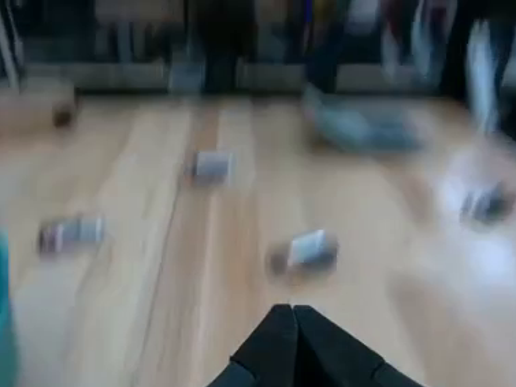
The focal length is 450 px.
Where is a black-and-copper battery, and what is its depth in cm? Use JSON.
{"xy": [74, 233], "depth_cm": 35.6}
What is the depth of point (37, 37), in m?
0.62
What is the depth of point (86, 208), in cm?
41.2
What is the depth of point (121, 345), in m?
0.27
